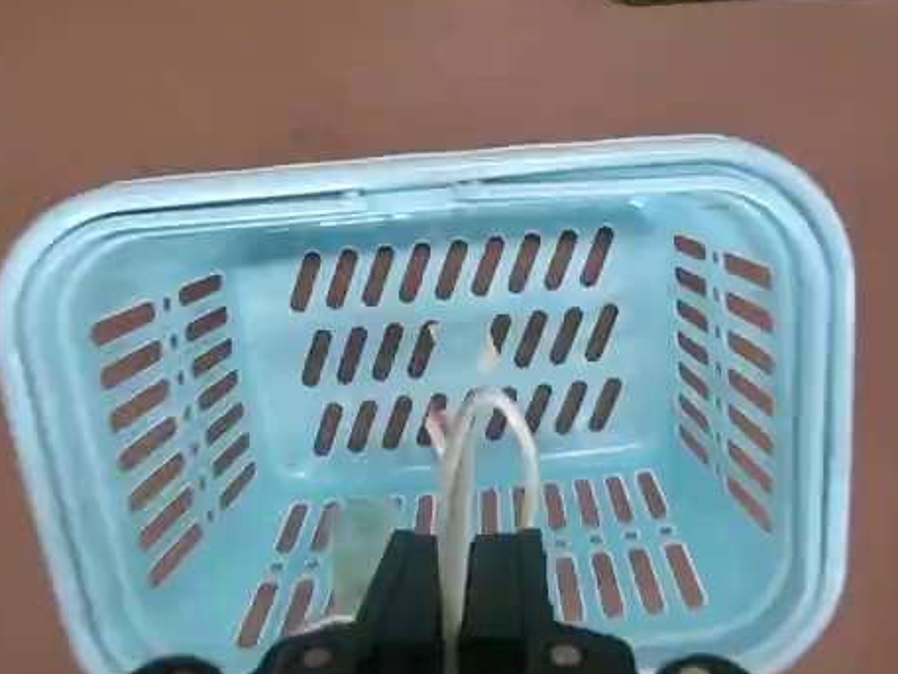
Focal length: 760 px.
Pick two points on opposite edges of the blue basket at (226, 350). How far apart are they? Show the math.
Physical span ≈ 31.9 cm
Edge pixels: (9, 415), (850, 405)
Span in pixels = √((850 - 9)² + (415 - 405)²) = 841 px
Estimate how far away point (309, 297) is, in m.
0.457
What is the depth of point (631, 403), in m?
0.483
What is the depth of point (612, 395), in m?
0.481
